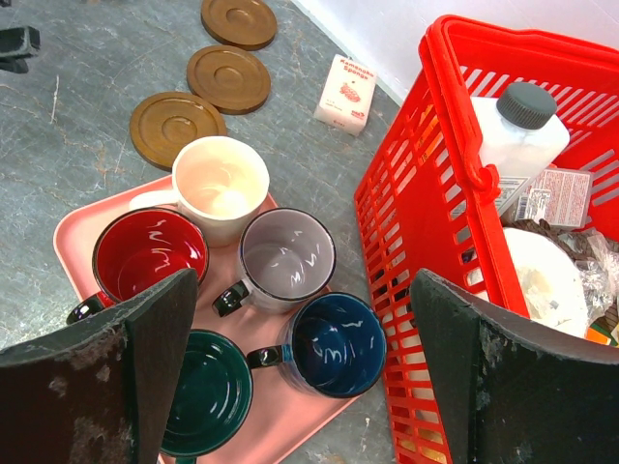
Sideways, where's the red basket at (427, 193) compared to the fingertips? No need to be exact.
10 cm to the right
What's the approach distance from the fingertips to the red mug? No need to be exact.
14 cm
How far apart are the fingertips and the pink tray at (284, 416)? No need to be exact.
27 cm
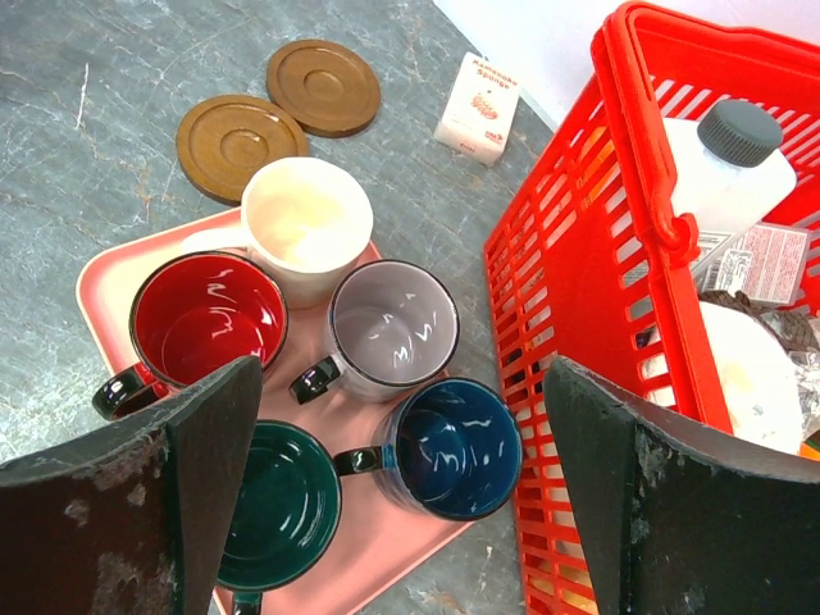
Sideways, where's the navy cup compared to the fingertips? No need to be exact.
3 cm to the right
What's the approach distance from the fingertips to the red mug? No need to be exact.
15 cm
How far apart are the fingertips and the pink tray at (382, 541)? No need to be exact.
26 cm
